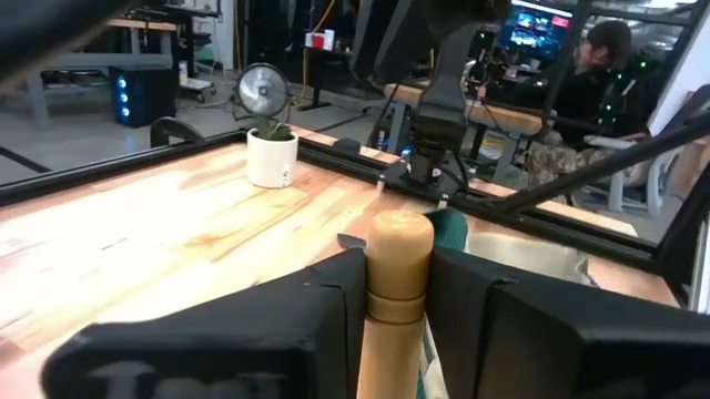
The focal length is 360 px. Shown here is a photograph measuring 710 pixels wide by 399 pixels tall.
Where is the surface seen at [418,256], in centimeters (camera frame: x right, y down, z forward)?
(1.6, 1.4, 9.3)

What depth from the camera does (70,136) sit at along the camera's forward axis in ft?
8.792

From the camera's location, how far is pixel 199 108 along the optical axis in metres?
3.892

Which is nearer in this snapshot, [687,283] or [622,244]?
[687,283]

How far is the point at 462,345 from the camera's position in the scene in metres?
0.075

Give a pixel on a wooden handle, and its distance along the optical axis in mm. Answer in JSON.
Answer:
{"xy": [397, 266], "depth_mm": 93}

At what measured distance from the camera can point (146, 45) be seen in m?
3.355

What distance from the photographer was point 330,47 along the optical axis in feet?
13.637

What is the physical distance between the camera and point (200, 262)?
1.208 ft

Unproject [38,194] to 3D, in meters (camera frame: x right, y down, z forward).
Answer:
(-0.384, -0.011, 0.429)

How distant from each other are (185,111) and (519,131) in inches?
129.71

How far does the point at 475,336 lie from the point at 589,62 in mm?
2081

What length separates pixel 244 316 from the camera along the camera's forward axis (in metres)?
0.045

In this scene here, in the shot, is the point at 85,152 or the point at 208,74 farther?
the point at 208,74

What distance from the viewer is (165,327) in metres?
0.039

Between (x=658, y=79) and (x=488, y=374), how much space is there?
6.720 ft

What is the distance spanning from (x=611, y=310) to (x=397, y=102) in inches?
74.38

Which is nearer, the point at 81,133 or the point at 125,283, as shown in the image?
the point at 125,283
